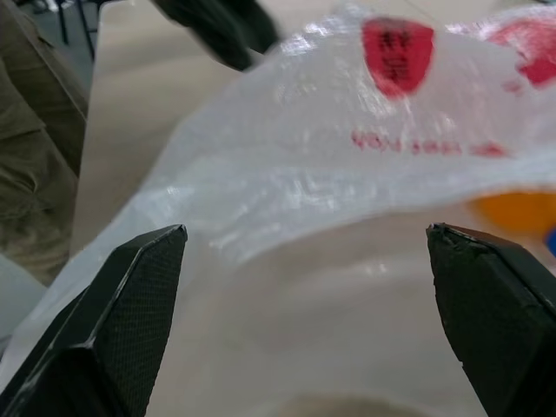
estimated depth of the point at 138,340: 2.6 inches
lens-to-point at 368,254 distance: 6.3 inches
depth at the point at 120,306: 2.4 inches
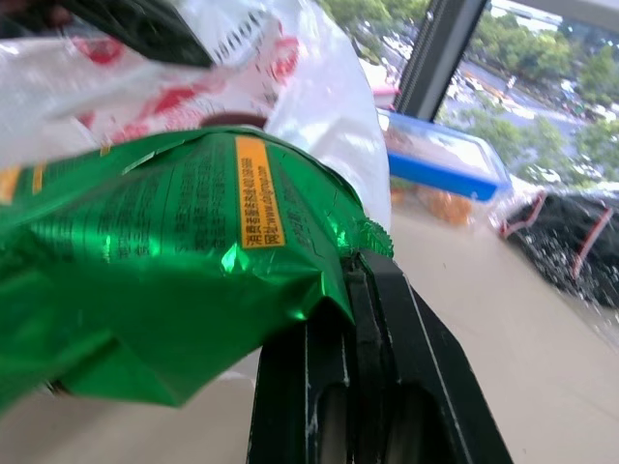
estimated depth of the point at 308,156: 4.6 inches
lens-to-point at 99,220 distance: 2.3 inches
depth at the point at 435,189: 17.0 inches
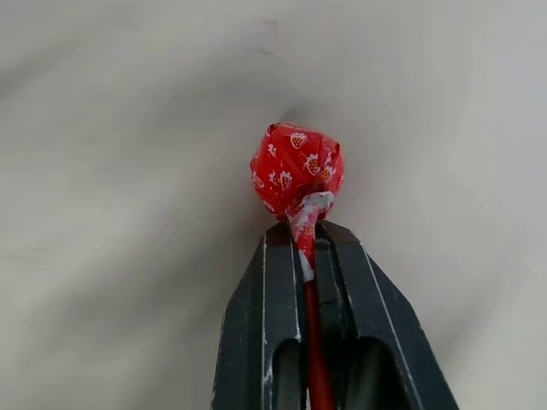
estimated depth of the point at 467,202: 4.5 inches
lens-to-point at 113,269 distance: 3.5 inches
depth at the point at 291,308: 2.4 inches
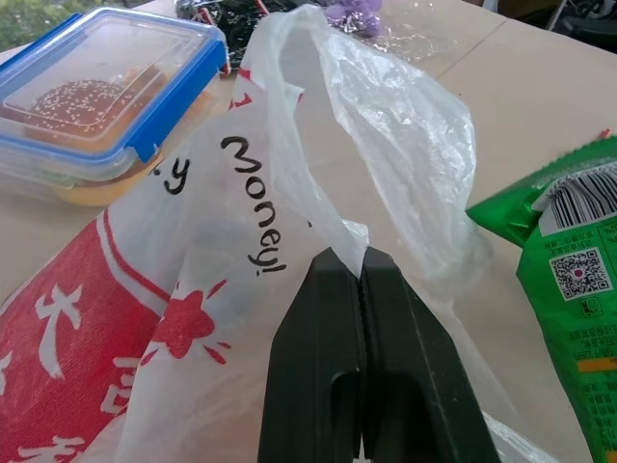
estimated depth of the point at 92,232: 4.9 inches
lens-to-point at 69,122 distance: 8.7 inches
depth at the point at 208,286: 4.1 inches
